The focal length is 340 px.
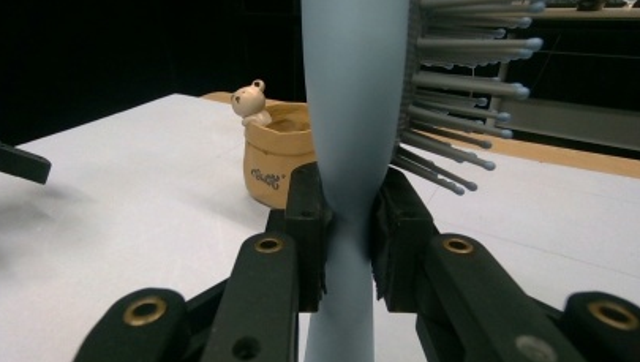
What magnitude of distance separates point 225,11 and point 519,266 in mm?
1450

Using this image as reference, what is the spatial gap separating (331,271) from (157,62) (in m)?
1.426

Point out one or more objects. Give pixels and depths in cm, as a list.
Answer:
- hairbrush [354, 113]: 7.4 cm

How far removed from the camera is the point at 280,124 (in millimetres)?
312

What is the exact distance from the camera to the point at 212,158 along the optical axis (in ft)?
1.306

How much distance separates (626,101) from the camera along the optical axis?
130.2 cm

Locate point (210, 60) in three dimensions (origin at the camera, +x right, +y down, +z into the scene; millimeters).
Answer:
(-471, -520, 1481)

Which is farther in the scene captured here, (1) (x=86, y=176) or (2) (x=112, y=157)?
(2) (x=112, y=157)

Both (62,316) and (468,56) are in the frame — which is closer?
(468,56)

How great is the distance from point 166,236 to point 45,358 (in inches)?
4.23

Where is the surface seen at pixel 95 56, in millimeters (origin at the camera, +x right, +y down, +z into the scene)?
(-728, -405, 1102)

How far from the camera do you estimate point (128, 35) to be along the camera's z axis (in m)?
1.174

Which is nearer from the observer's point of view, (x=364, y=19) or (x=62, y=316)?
(x=364, y=19)

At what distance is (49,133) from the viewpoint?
104.9 cm

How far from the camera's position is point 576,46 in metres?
1.319

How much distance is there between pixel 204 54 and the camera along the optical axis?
144.6 centimetres

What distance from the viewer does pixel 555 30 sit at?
2.890 feet

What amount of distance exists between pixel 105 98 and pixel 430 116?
1.338m
